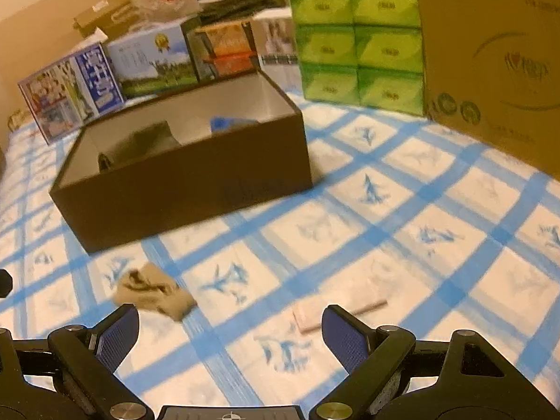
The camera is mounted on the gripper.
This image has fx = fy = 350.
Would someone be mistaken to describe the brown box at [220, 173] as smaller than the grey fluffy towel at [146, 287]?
yes
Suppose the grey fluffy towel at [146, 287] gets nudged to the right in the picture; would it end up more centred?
yes
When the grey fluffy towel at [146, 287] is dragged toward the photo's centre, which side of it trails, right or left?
left
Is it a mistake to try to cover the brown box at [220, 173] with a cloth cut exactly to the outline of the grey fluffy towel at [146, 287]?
yes
